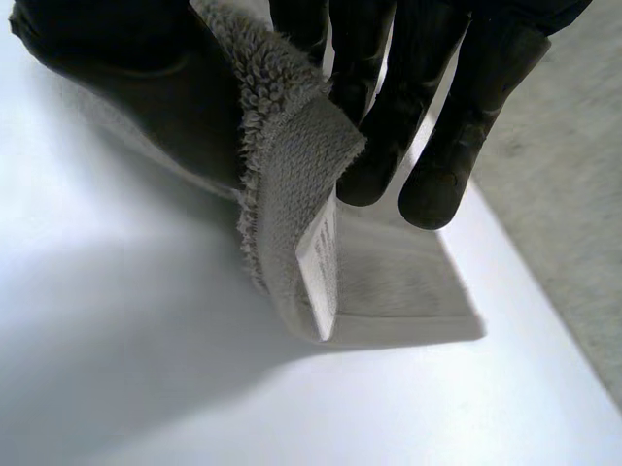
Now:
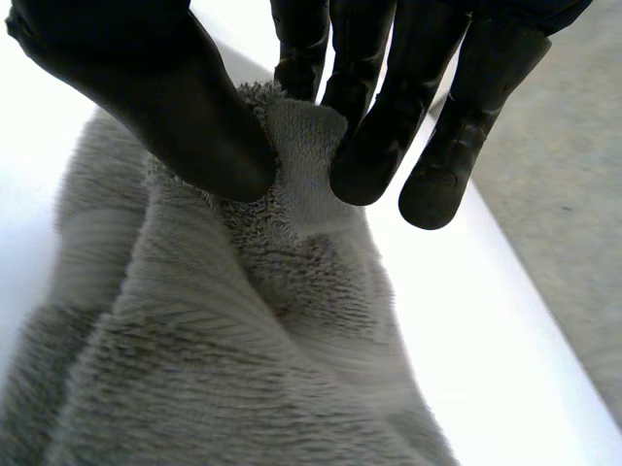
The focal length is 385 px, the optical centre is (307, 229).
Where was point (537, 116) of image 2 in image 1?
out of view
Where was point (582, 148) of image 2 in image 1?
out of view
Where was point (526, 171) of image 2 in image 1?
out of view
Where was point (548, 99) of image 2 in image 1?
out of view
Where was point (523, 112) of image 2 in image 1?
out of view
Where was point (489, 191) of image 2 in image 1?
out of view
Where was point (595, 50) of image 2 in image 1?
out of view
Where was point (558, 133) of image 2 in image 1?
out of view
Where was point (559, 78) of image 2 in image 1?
out of view
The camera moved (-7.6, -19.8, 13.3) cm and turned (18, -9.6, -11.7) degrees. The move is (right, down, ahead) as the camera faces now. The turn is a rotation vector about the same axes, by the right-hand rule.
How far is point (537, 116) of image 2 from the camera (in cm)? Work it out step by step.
Same point in image 1: out of view, so can't triangulate
Estimated depth ≈ 66.4 cm
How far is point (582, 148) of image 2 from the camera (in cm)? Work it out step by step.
Same point in image 1: out of view, so can't triangulate
Estimated depth ≈ 59.6 cm
